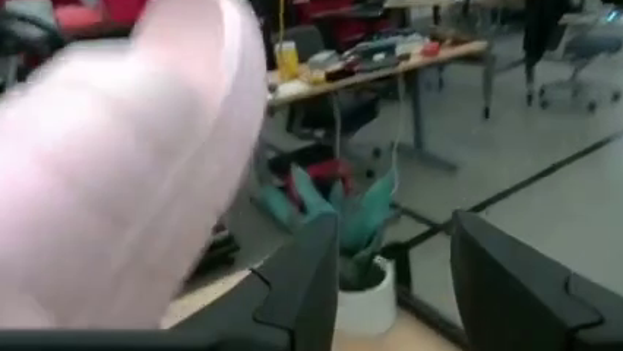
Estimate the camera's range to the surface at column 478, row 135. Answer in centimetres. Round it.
about 347 centimetres
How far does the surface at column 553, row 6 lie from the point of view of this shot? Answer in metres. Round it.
about 3.51 metres
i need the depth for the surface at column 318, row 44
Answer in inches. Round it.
about 118 inches
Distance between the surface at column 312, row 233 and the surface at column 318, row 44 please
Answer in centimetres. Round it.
about 302 centimetres
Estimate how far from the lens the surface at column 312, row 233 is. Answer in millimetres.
about 92 millimetres
